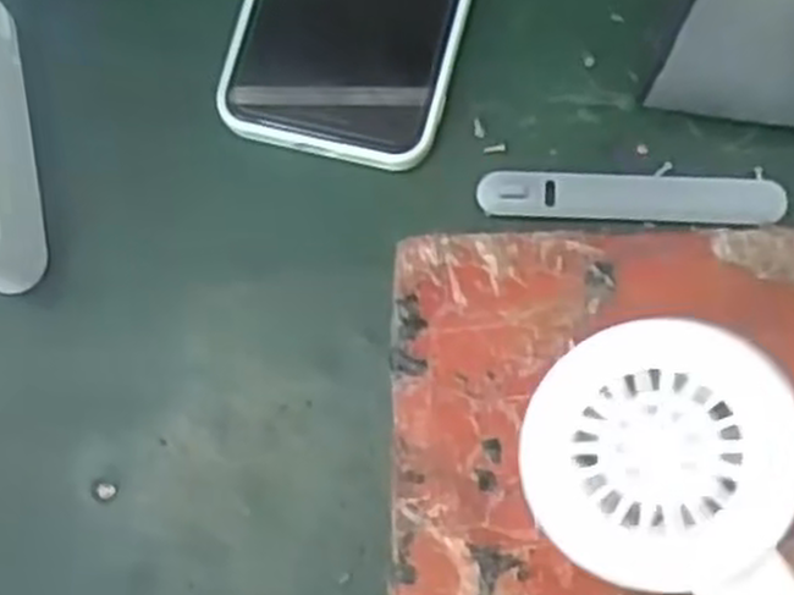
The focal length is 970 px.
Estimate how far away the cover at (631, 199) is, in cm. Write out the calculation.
Edge pixels: (476, 195), (787, 203)
Actual span ≈ 10.0 cm
Apparent span = √((787 − 476)² + (203 − 195)²) = 311 px
Depth = focal length × actual span ÷ apparent span = 970 × 10.0 ÷ 311 = 31.2 cm
